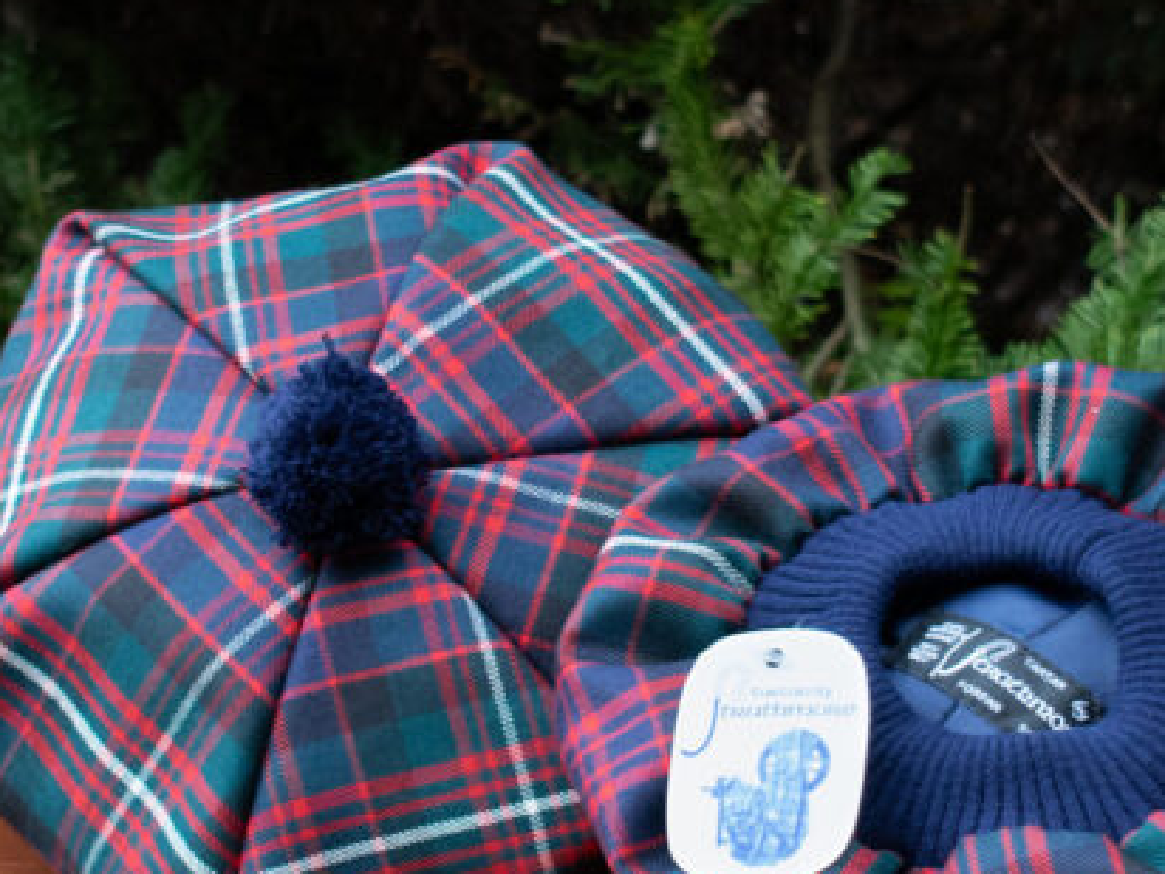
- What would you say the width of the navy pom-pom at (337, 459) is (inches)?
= 2.1
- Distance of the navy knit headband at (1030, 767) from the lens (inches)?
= 36.0
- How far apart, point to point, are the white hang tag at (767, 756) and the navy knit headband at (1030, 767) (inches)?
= 2.9
